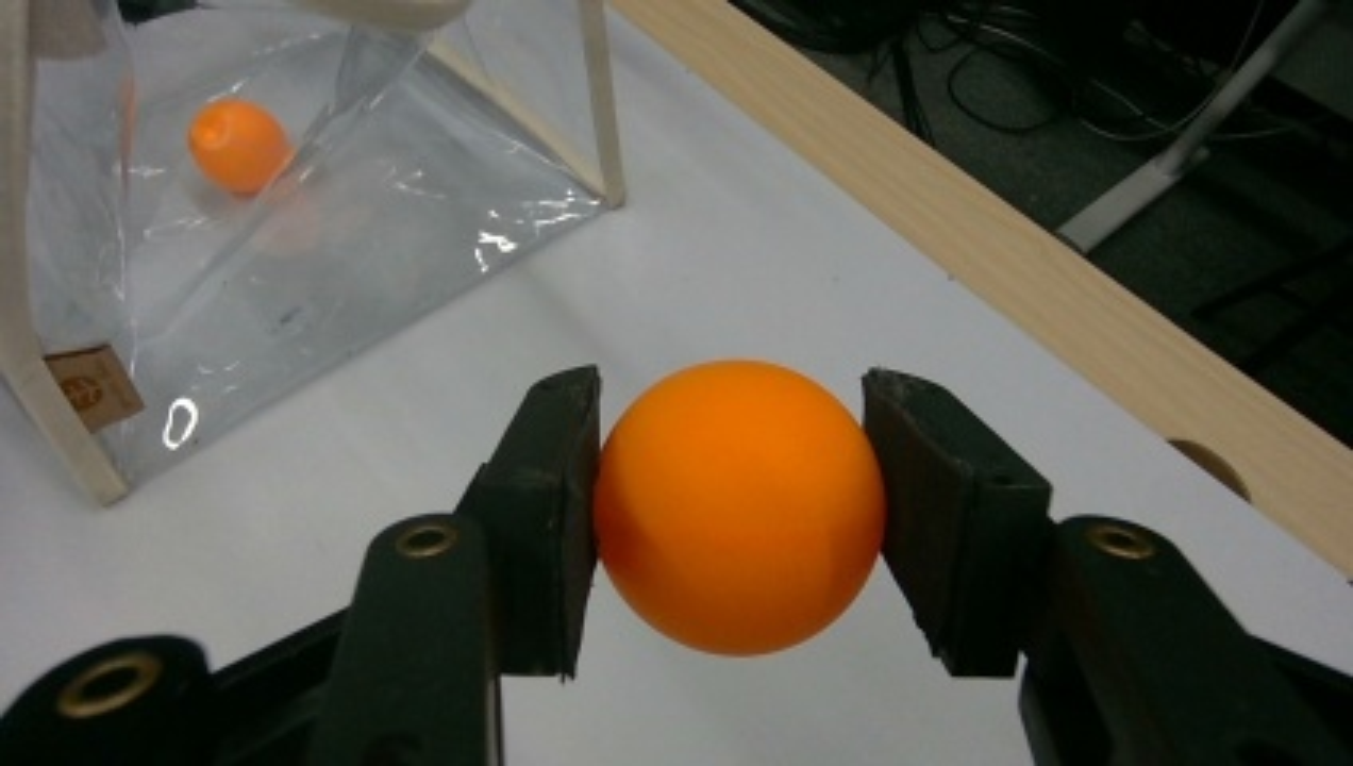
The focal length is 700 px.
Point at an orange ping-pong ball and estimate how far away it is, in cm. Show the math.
Location: (237, 135)
Opposite edges: (206, 174), (267, 113)
Size in pixels = √((267 - 206)² + (174 - 113)²) = 86 px
Physical size ≈ 3.8 cm
Distance from the camera = focal length · physical size / size in pixels = 700 · 3.8 / 86 = 30.9 cm
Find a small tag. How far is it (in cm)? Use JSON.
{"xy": [100, 394], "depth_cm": 23.4}
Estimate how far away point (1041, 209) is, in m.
1.336
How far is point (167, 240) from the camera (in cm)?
31.1
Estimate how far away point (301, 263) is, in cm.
31.3
